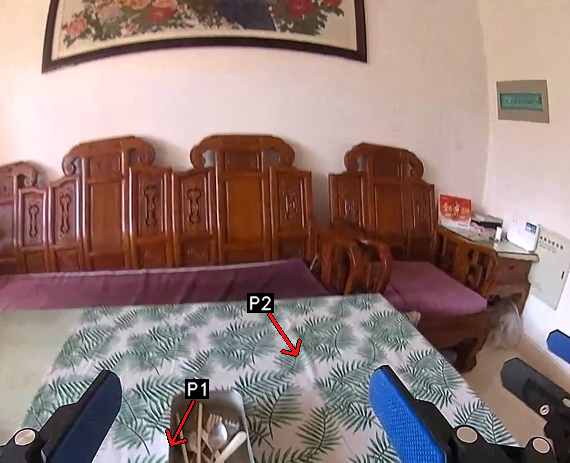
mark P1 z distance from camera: 14 inches.
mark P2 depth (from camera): 27 inches.
